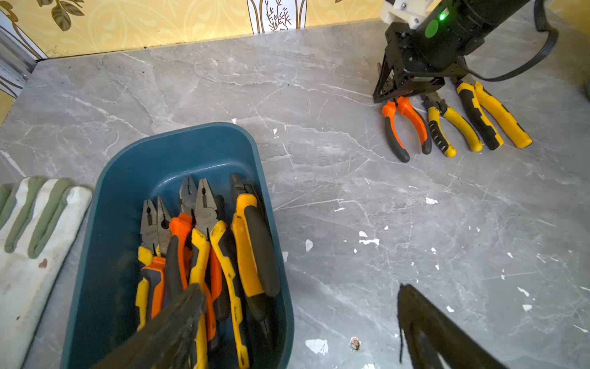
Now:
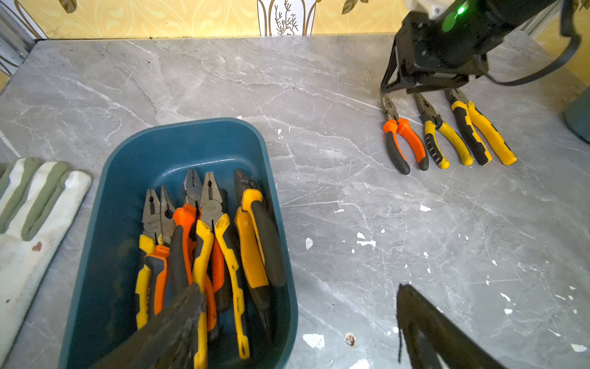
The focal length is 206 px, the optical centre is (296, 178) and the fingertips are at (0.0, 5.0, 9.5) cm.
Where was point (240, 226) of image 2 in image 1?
[236, 232]
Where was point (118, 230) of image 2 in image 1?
[117, 243]
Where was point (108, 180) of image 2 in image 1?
[102, 194]
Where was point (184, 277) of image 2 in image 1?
[180, 288]
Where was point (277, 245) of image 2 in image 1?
[270, 252]
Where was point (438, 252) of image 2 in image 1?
[447, 247]
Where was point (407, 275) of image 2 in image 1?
[414, 273]
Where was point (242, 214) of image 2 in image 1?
[238, 220]
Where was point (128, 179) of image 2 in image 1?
[124, 191]
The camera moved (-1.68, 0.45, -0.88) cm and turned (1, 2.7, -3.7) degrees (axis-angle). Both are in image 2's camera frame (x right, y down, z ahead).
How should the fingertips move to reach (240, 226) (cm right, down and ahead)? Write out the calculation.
Same point in image 1: (236, 232)
Lens distortion: small
Corrected for the turn = (236, 232) rotated by (-1, -2.7, 3.7) degrees = (221, 232)
Shift in x = 221 − 240 = -19 px
Pixels from centre = 221 − 296 = -75 px
Depth = (focal length × move right − pixels from centre × move ahead) / shift = (206 × (-1.68) − (-75) × (-0.88)) / (-19) = (-346.08 − 66) / (-19) = -412.08 / (-19) = 21.7 cm
Right of the camera ≈ -6.0 cm
Down from the camera ≈ 4.8 cm
From the fingertips = (right, down, depth) − fingertips = (-6.0, 4.8, 21.7) − (0.0, 5.0, 9.5) = (-6.0, -0.2, 12.2) cm
Would the fingertips close on that exact spot? no
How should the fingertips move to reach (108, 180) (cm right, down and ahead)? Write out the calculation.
Same point in image 1: (102, 194)
Lens distortion: small
Corrected for the turn = (102, 194) rotated by (-1, -2.7, 3.7) degrees = (82, 185)
Shift in x = 82 − 108 = -26 px
Pixels from centre = 82 − 296 = -214 px
Depth = (focal length × move right − pixels from centre × move ahead) / shift = (206 × (-1.68) − (-214) × (-0.88)) / (-26) = (-346.08 − 188.32) / (-26) = -534.4 / (-26) = 20.6 cm
Right of the camera = (x − centre x) × depth / focal length = (108 − 296) × 20.6 / 206 = -18.8 cm
Down from the camera = (y − centre y) × depth / focal length = (180 − 178) × 20.6 / 206 = 0.2 cm
From the fingertips = (right, down, depth) − fingertips = (-18.8, 0.2, 20.6) − (0.0, 5.0, 9.5) = (-18.8, -4.8, 11.1) cm
Would the fingertips close on that exact spot? no
